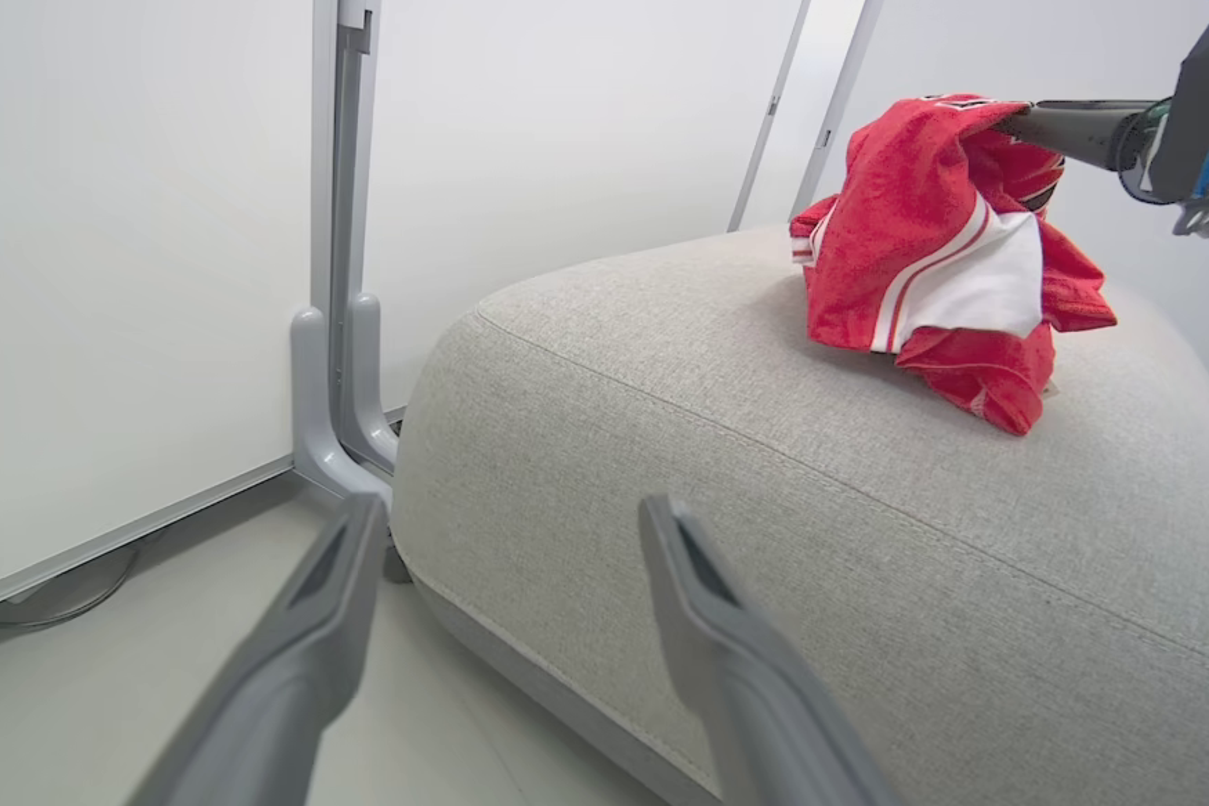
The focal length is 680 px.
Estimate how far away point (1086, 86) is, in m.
1.051
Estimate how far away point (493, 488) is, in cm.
46.3
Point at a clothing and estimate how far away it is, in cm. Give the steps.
Pixel: (949, 278)
Edge pixels: (848, 172), (1074, 331)
Apparent span = √((1074 − 848)² + (331 − 172)²) = 276 px
True span ≈ 15.4 cm
Distance = focal length × true span ÷ apparent span = 680 × 15.4 ÷ 276 = 37.9 cm
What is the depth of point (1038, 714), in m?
0.295
